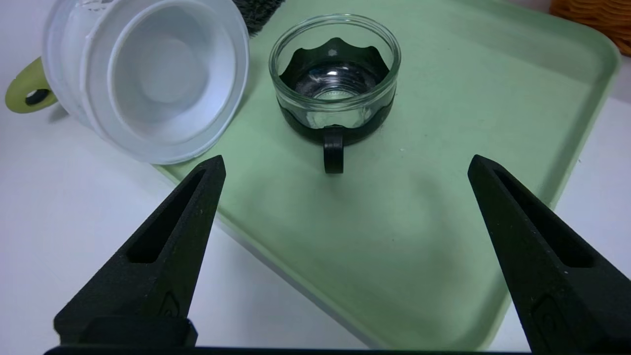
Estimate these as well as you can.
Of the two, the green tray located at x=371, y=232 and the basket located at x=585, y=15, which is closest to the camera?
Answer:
the green tray
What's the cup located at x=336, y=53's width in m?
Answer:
0.08 meters
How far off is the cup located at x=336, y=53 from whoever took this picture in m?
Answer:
0.22 meters
